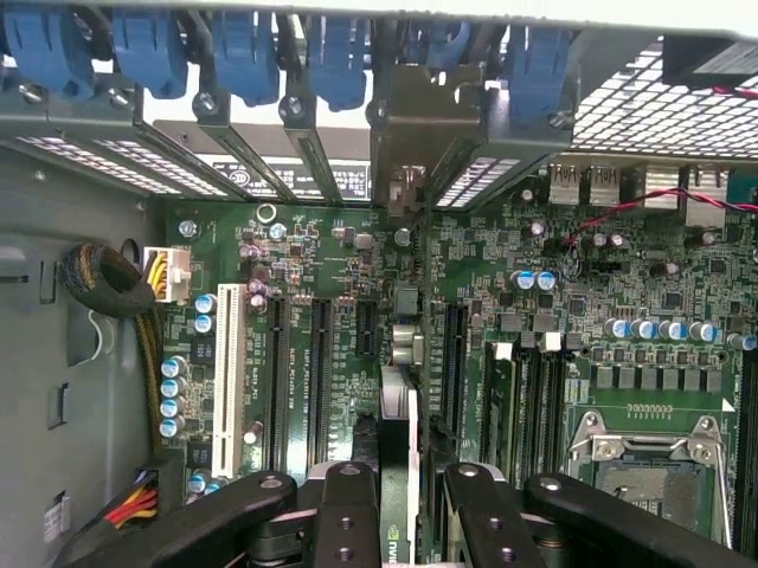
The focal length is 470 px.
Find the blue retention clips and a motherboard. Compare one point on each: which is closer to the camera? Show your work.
Blue retention clips: pixel (243, 53), depth: about 9.3 cm
Motherboard: pixel (567, 295), depth: about 21.9 cm
Depths: 9.3 < 21.9
Closer: blue retention clips
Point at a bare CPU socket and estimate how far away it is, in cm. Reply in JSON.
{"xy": [650, 469], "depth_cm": 21.9}
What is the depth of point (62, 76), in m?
0.098
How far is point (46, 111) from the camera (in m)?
0.107
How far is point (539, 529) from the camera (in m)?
0.092
